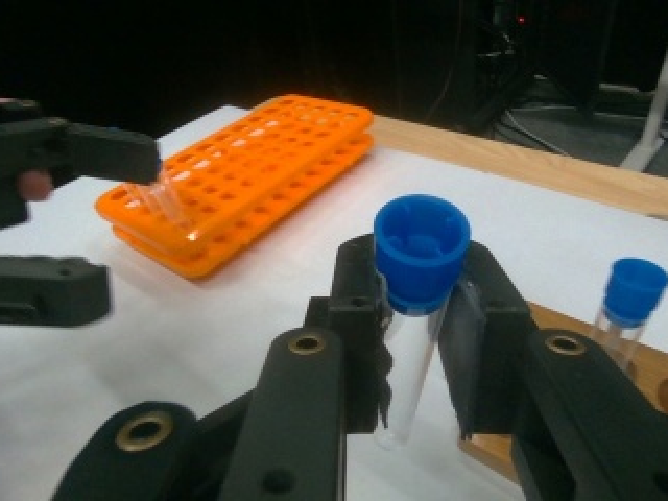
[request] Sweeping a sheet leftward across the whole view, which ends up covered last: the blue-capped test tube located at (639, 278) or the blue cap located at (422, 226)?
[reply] The blue cap.
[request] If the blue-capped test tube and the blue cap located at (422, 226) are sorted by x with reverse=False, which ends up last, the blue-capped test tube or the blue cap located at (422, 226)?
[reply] The blue-capped test tube.
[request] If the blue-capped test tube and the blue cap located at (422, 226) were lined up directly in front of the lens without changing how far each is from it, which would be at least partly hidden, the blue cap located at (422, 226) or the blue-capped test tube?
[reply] The blue-capped test tube.
